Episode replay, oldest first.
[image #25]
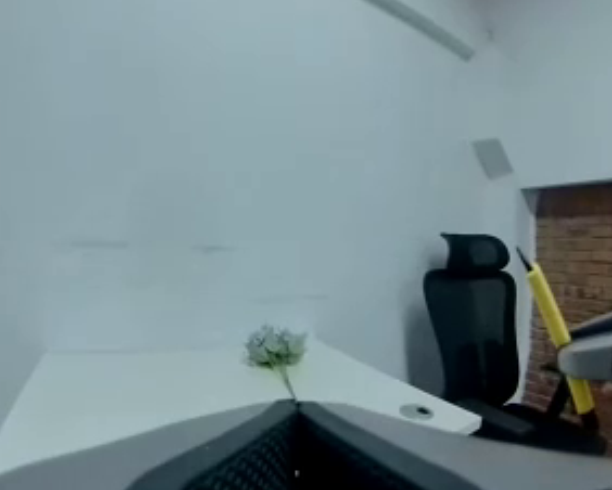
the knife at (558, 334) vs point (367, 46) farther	point (367, 46)
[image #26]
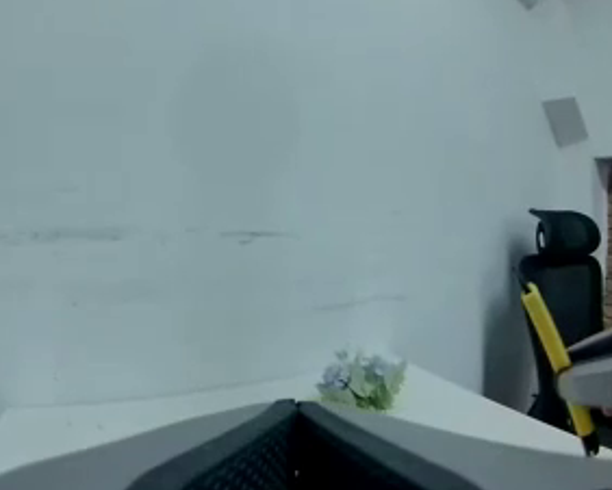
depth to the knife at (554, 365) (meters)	0.203
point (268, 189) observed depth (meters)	0.604
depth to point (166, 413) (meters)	0.475
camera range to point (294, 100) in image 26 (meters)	0.619
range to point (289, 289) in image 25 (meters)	1.030
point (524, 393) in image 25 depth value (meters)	1.563
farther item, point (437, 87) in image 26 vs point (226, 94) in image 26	point (437, 87) in image 26
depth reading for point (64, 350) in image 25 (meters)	0.703
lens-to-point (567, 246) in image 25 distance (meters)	1.437
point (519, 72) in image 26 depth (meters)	1.089
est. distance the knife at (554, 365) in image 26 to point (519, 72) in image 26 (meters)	1.354
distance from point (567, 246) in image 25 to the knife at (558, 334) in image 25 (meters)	1.678
